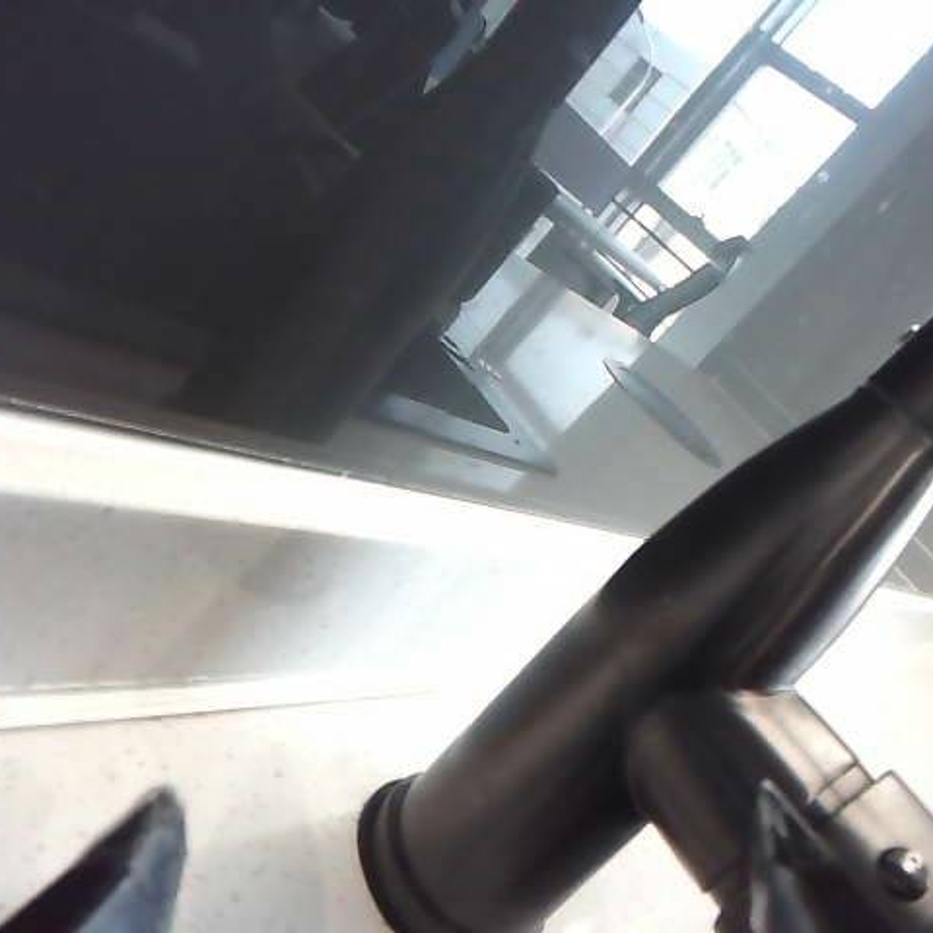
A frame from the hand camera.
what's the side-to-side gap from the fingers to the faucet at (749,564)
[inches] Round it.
right 2 inches
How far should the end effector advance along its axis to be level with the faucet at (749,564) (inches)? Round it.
roughly 3 inches
